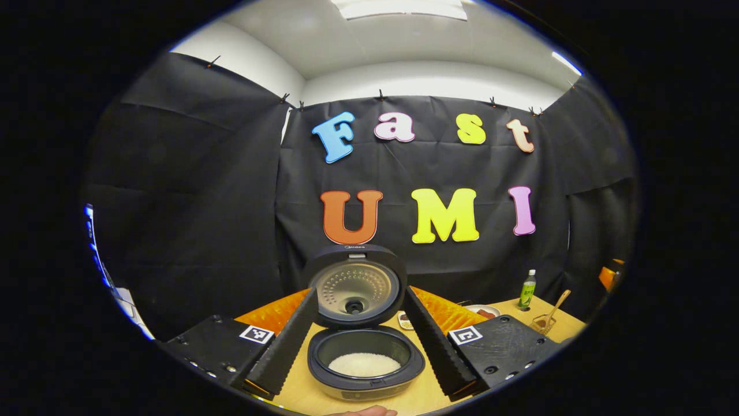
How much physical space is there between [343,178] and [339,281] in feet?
2.17

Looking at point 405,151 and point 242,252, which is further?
point 405,151

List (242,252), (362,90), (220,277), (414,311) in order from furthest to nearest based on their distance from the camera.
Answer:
1. (362,90)
2. (242,252)
3. (220,277)
4. (414,311)

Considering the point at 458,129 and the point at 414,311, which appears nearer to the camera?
the point at 414,311

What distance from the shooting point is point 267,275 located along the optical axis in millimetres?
789

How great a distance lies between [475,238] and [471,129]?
0.68m

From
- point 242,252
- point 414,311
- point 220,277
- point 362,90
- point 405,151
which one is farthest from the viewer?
point 362,90

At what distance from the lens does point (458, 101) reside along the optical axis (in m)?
0.85

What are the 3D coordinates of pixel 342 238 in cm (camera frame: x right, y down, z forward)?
(-11.8, 14.9, 84.5)

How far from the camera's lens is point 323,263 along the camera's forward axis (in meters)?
0.30

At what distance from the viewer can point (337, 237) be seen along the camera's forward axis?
848mm

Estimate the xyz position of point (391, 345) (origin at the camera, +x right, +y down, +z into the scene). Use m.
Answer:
(0.053, 0.354, 0.313)

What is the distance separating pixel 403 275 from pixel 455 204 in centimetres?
60.7

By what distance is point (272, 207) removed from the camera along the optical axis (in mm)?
880

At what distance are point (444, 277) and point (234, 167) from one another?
3.790 feet

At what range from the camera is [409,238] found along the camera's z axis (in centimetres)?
81.7

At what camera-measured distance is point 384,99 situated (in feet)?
3.08

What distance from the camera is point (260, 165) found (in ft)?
2.68

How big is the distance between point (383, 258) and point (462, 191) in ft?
2.24

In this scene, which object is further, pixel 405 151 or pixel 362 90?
pixel 362 90

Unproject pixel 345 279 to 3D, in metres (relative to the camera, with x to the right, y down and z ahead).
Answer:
(-0.045, 0.158, 0.343)

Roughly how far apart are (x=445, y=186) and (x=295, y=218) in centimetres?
76.8

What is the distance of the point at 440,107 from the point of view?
874 millimetres
